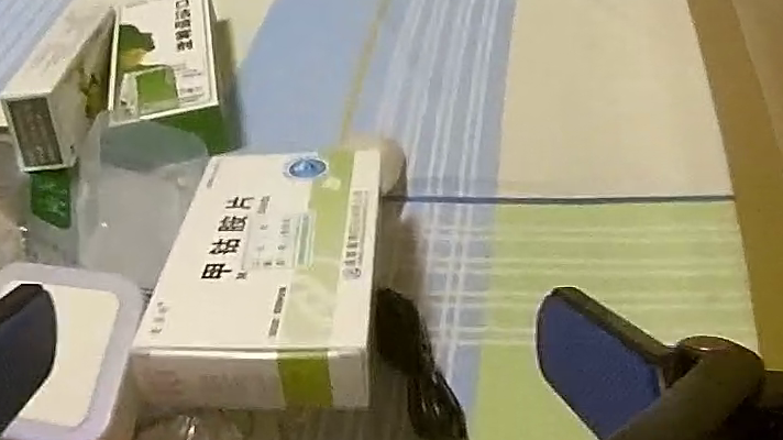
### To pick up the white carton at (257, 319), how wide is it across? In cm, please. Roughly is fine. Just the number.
7

